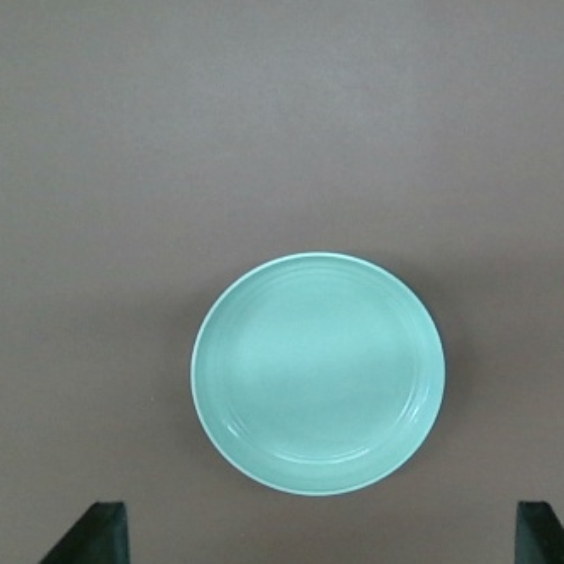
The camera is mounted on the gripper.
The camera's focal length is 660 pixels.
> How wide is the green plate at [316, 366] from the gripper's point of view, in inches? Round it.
8
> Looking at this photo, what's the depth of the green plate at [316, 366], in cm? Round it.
54
